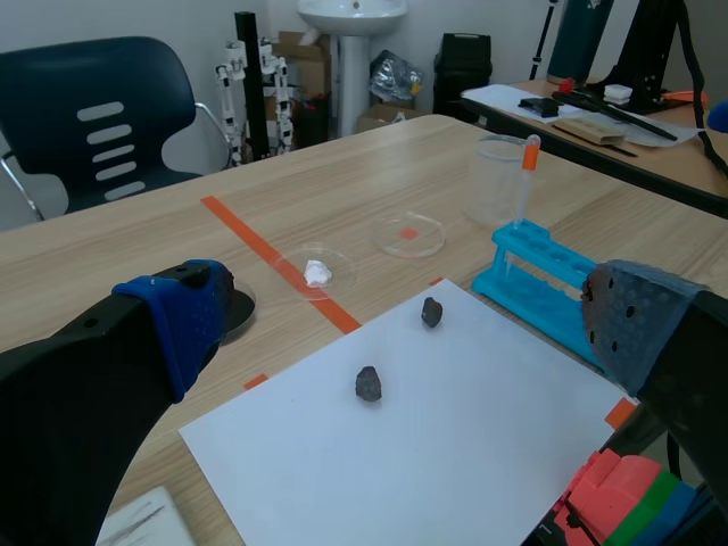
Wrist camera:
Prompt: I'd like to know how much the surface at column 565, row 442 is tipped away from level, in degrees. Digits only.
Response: 1

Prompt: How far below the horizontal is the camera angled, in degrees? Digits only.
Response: 37

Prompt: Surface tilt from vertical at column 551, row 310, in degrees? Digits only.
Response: 87

